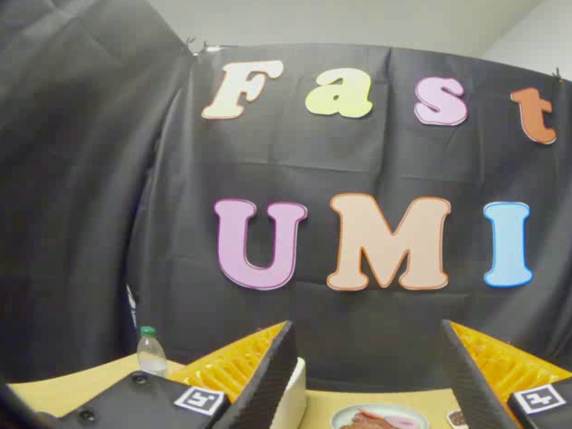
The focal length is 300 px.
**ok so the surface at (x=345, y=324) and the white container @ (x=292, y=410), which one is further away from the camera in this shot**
The surface at (x=345, y=324).

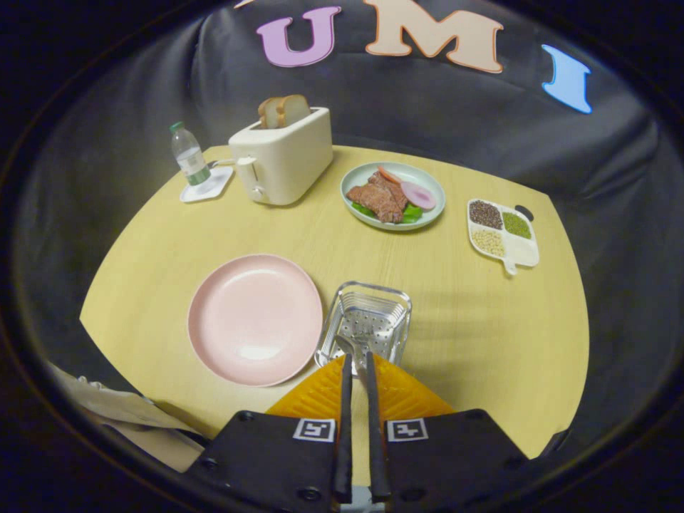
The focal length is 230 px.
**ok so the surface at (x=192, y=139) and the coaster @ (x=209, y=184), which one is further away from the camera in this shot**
The coaster @ (x=209, y=184).

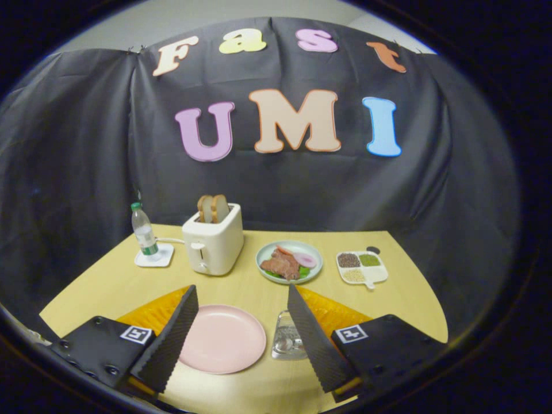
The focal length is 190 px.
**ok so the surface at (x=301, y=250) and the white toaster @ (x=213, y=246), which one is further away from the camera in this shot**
The surface at (x=301, y=250).

